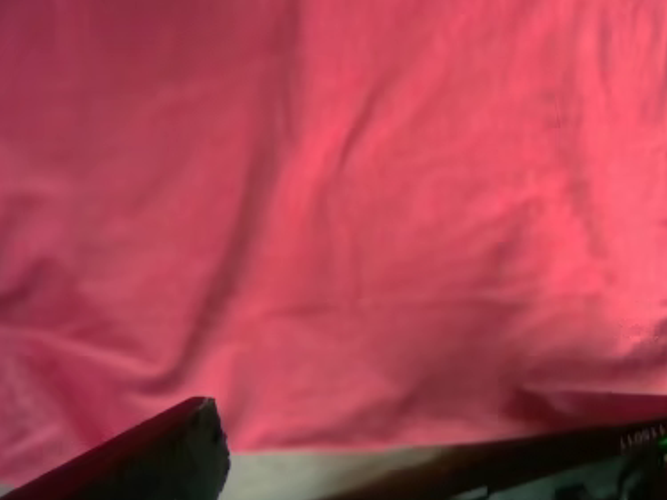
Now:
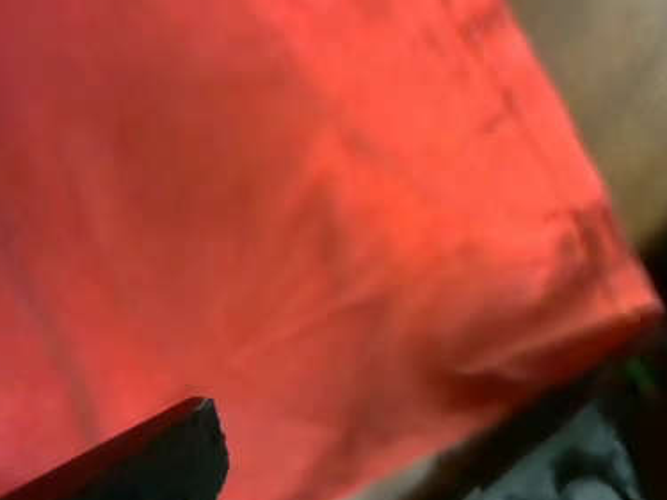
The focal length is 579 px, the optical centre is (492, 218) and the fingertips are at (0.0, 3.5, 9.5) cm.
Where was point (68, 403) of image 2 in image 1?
[213, 276]
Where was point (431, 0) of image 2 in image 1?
out of view
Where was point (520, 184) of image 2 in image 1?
[663, 270]
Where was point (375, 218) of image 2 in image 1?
[549, 246]
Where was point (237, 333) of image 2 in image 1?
[384, 281]
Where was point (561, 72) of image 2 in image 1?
out of view
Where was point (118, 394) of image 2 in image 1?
[262, 285]
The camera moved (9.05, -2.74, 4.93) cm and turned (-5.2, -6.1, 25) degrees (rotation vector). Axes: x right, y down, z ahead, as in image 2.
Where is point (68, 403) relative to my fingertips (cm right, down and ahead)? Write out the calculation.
Match in image 1: (213, 276)
Lens distortion: small
With the camera's turn undone = (213, 276) rotated by (5.2, 6.1, -25) degrees = (323, 317)
Parallax in x = 323 - 68 = 255 px
Pixels from centre = 323 - 492 = -169 px
Depth = (focal length × move right - pixels from centre × move ahead) / parallax = (579 × 9.05 - (-169) × 4.93) / 255 = (5239.95 - (-833.17)) / 255 = 6073.12 / 255 = 23.8 cm
Right of the camera ≈ -17.7 cm
Down from the camera ≈ 7.7 cm
Offset = (right, down, depth) - fingertips = (-17.7, 7.7, 23.8) - (0.0, 3.5, 9.5) = (-17.7, 4.2, 14.3) cm
Between the fingers? no
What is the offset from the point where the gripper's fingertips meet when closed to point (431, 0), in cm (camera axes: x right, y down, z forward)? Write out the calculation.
Match in image 1: out of view, so can't triangulate
Estimated depth ≈ 16.3 cm
Right of the camera = (x - centre x) × depth / focal length = (431 - 492) × 16.3 / 579 = -1.7 cm
Down from the camera = (y - centre y) × depth / focal length = (0 - 218) × 16.3 / 579 = -6.1 cm
Offset = (right, down, depth) - fingertips = (-1.7, -6.1, 16.3) - (0.0, 3.5, 9.5) = (-1.7, -9.6, 6.8) cm
Between the fingers? no
